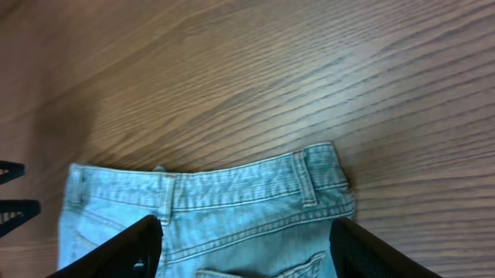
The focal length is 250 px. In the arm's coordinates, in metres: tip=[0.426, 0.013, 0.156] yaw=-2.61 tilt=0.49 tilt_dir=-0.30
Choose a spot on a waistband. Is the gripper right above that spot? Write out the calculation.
Waistband: at (303, 171)
Spot straight below the gripper: (301, 164)
Offset right in the picture ≈ 0.004 m
Offset up in the picture ≈ -0.006 m
Picture right, in the arm's axes = (cos(yaw), sin(yaw)) = (cos(-2.61), sin(-2.61)) = (-0.862, -0.507)
Picture up, in the arm's axes = (-sin(yaw), cos(yaw)) = (0.507, -0.862)
Move = offset right * picture right + offset up * picture up = 0.004 * (-0.862, -0.507) + (-0.006) * (0.507, -0.862) = (-0.006, 0.003) m
Target = tip + move = (0.426, 0.013) + (-0.006, 0.003) = (0.420, 0.016) m
Distance to move = sqrt((-0.006)^2 + 0.003^2) = 0.007 m
Lined up (within 0.02 m)? 0.007 < 0.02, so yes
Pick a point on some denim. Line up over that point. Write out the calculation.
Denim: at (246, 215)
Spot straight below the gripper: (301, 164)
Offset right in the picture ≈ -0.052 m
Offset up in the picture ≈ -0.055 m
Picture right, in the arm's axes = (cos(yaw), sin(yaw)) = (cos(-2.61), sin(-2.61)) = (-0.862, -0.507)
Picture up, in the arm's axes = (-sin(yaw), cos(yaw)) = (0.507, -0.862)
Move = offset right * picture right + offset up * picture up = -0.052 * (-0.862, -0.507) + (-0.055) * (0.507, -0.862) = (0.017, 0.074) m
Target = tip + move = (0.426, 0.013) + (0.017, 0.074) = (0.443, 0.087) m
Distance to move = sqrt(0.017^2 + 0.074^2) = 0.076 m
Lined up to begin with (within 0.02 m)? 0.076 >= 0.02, so no
